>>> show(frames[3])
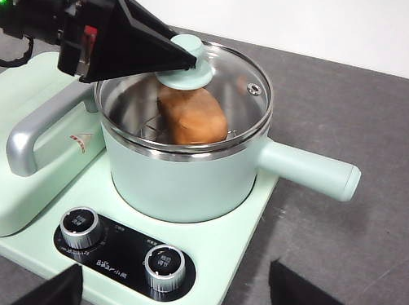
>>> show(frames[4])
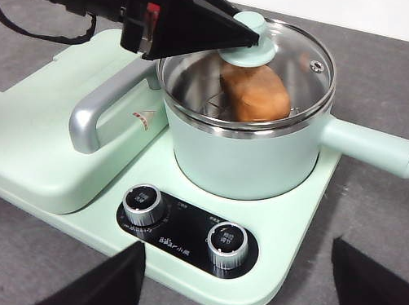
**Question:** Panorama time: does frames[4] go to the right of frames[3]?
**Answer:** no

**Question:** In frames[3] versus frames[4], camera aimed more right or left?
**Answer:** right

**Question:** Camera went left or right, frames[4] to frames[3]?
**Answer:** right

